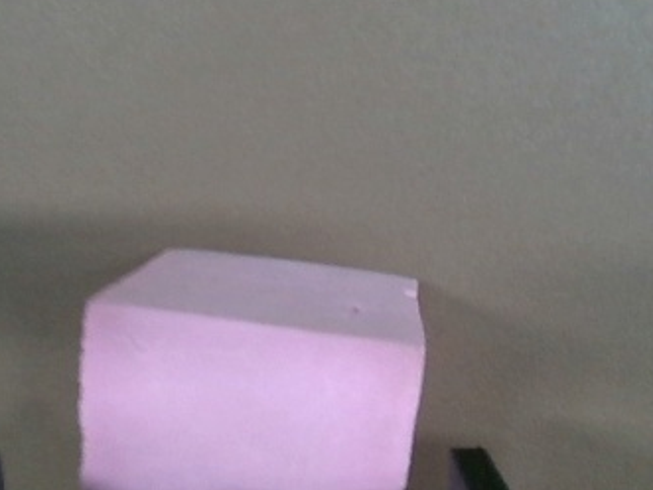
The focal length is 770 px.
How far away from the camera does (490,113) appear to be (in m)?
0.188

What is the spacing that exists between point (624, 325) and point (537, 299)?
0.070 feet

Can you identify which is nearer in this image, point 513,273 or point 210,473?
point 210,473

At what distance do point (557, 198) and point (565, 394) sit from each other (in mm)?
49

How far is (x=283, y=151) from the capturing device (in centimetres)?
19.4

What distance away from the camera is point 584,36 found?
18.3 centimetres

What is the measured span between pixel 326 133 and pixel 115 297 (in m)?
0.073

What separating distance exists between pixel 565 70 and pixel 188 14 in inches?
3.72

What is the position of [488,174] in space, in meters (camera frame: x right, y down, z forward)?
(0.040, -0.018, 0.190)

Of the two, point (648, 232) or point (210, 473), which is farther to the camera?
point (648, 232)

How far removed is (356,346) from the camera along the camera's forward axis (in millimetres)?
134

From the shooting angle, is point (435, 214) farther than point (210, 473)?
Yes

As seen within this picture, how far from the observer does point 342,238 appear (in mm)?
196

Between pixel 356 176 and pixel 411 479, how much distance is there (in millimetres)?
79

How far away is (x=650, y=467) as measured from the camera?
19.7cm

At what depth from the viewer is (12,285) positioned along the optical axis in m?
0.207

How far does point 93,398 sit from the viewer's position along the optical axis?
142 mm

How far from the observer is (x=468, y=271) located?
19.4cm

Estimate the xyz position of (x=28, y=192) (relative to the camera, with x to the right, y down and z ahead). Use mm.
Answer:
(-81, -14, 202)

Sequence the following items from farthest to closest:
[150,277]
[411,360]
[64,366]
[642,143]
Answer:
[64,366]
[642,143]
[150,277]
[411,360]

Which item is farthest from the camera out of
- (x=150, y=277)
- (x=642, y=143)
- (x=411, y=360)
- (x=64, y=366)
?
(x=64, y=366)

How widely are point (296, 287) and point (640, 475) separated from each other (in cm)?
10.1

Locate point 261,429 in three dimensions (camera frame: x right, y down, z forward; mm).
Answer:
(-12, 33, 138)
